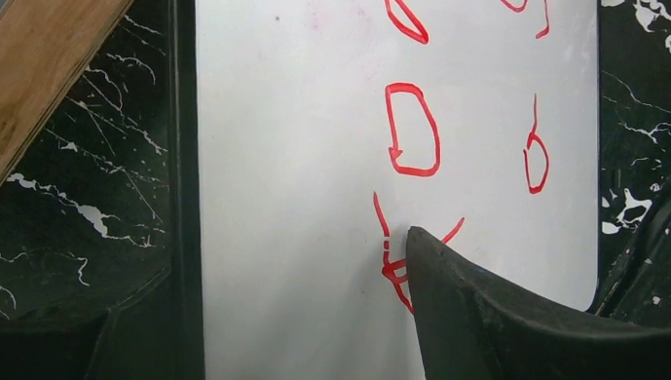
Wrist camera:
Looking at this photo, what's the depth of the board located at [302, 94], in centimeters?
Answer:
Estimated at 12.2 centimeters.
What's the distance to pixel [172, 256] from the camera position, in centimeters?
Answer:
Pixel [172, 256] sits about 10.6 centimeters away.
So how far is pixel [398, 344] from the board located at [302, 94], in centimeters?
Answer:
Somewhere around 9.3 centimeters.
ok so pixel [398, 344] and pixel [635, 178], which one is further away from the camera in this shot
Answer:
Pixel [635, 178] is the farther one.
Quick one: depth of pixel [74, 206], in centimeters?
Answer:
29.0 centimeters, roughly.
